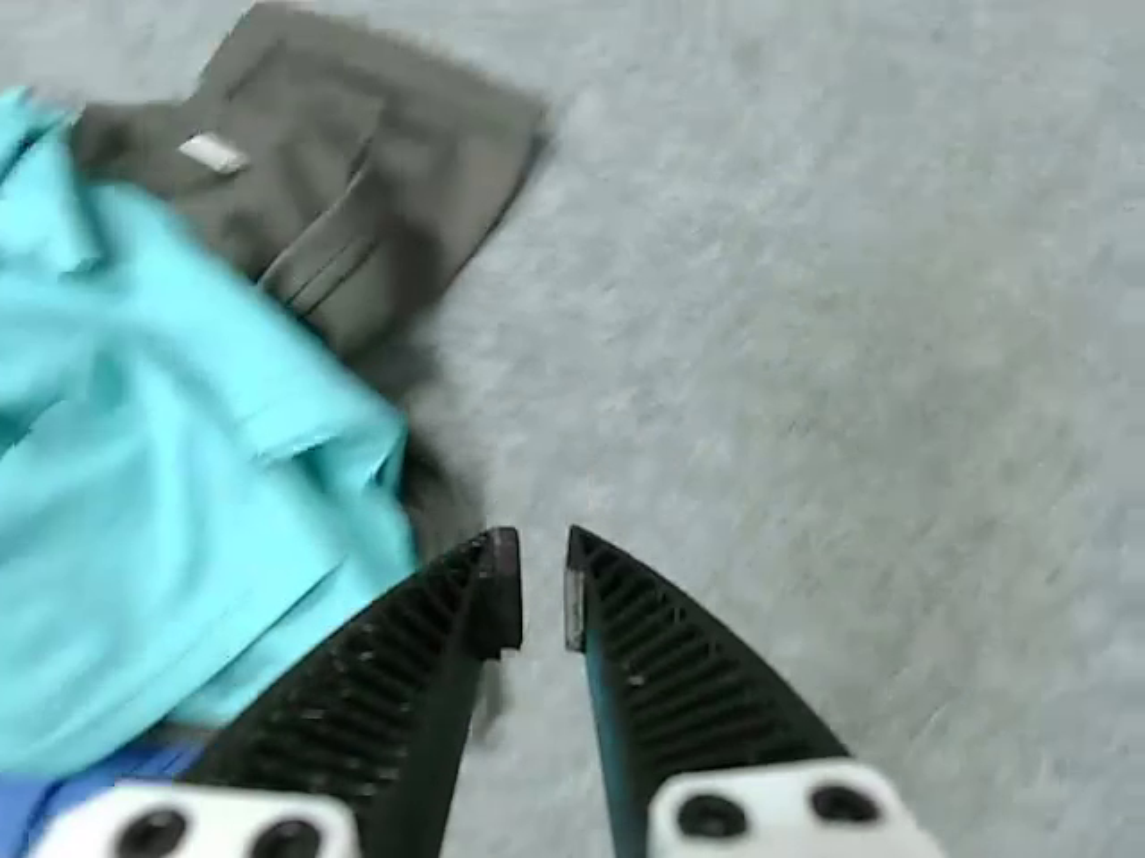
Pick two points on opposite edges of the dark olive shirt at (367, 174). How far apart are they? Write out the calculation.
Physical size ≈ 12.4 cm
Edges: (210, 59), (476, 253)
Size in pixels = √((476 − 210)² + (253 − 59)²) = 329 px
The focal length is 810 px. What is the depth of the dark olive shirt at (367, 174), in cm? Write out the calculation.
Depth = focal length × physical size / size in pixels = 810 × 12.4 / 329 = 30.5 cm
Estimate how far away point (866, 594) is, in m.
0.295
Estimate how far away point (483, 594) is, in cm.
11.9
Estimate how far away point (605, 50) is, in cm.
31.0
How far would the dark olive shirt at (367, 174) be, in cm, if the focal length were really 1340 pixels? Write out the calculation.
Depth = focal length × physical size / size in pixels = 1340 × 12.4 / 329 = 50.5 cm
